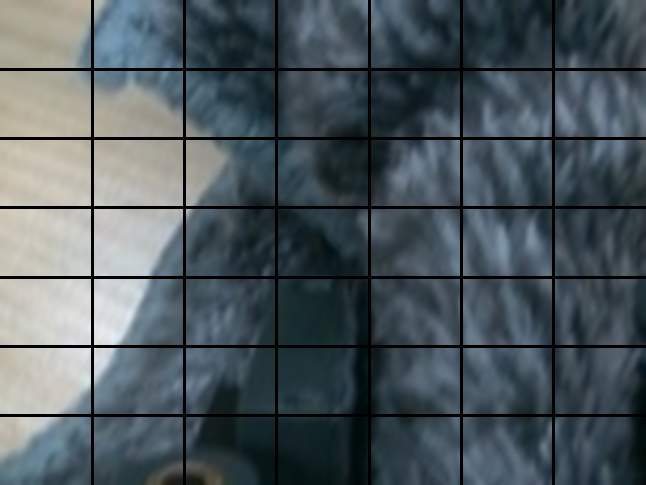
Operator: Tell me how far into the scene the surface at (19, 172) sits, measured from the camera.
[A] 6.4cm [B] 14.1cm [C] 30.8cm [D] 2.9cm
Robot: [B]
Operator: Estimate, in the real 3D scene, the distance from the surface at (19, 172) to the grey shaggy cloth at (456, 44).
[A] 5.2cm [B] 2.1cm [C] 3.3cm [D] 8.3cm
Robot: [D]
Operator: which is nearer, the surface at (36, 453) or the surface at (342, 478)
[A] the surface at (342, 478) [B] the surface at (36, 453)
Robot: [A]
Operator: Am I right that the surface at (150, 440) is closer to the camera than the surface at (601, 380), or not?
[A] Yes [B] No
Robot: [B]
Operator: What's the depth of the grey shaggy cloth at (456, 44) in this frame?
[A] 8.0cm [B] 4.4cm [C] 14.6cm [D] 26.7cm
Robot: [A]
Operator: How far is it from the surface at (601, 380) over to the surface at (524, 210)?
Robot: 1.5cm
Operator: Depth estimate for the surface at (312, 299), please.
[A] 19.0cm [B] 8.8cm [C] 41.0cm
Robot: [B]
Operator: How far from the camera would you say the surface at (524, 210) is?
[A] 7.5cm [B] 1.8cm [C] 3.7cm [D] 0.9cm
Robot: [A]
